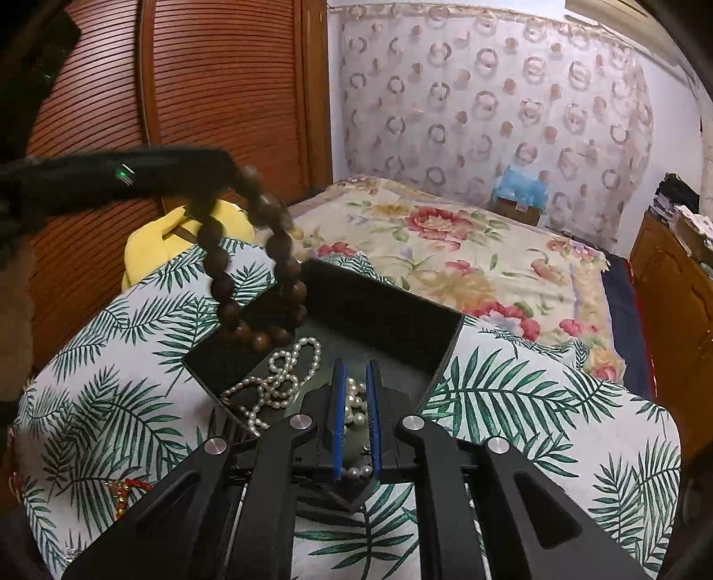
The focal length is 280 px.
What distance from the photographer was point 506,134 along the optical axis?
4.458 ft

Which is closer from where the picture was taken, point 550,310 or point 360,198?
point 550,310

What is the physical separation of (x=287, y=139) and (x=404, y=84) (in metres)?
1.124

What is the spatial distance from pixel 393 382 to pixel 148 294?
32.2 cm

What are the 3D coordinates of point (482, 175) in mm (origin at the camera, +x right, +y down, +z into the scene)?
(884, -873, 1622)

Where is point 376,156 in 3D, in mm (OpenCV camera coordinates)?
(168, -1130, 1941)

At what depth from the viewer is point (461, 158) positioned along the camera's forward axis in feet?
5.334

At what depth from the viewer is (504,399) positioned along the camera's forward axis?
0.564 ft

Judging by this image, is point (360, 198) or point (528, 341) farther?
point (360, 198)

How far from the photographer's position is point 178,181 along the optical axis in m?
0.067

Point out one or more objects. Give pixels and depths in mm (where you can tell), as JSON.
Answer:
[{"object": "black open box", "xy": [379, 308], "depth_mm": 196}, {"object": "slatted wardrobe", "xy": [201, 89], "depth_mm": 594}, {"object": "pale green bangle", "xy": [352, 442]}, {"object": "bracelet", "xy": [250, 277]}]

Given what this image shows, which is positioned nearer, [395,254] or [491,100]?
[395,254]

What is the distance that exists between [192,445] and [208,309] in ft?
0.490

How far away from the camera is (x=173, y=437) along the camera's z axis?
15.3 cm

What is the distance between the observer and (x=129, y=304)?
273 mm

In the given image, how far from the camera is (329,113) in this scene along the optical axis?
1750 millimetres

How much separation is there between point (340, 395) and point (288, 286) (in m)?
0.055

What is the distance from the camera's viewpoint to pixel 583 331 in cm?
56.2
